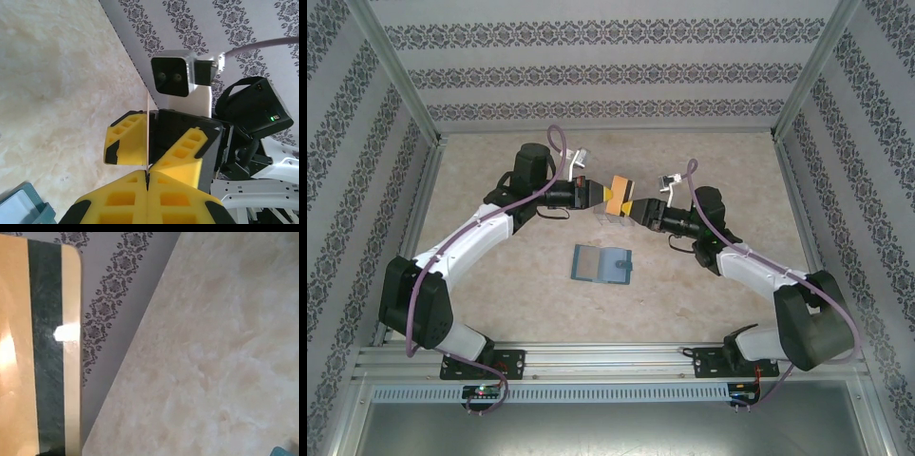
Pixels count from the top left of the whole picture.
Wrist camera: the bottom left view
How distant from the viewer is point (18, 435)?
0.316 ft

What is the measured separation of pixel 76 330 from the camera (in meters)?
0.07

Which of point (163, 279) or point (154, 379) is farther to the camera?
point (163, 279)

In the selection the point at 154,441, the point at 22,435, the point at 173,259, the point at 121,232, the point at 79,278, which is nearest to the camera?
the point at 79,278

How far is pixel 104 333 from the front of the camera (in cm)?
76.6

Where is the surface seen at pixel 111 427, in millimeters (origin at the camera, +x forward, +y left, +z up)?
(627, 75, -165)

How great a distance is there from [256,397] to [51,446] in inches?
11.95

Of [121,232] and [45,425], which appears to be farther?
[121,232]

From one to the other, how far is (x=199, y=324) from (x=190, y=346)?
0.04m

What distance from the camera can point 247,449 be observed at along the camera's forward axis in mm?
334

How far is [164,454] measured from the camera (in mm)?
448

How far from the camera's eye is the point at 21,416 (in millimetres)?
93

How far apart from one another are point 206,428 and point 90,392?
426 millimetres

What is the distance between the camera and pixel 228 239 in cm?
54.0

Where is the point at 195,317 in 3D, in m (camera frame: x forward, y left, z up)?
(0.531, -0.072, 0.042)

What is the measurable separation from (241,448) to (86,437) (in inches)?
19.88

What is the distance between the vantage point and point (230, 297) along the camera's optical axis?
470mm
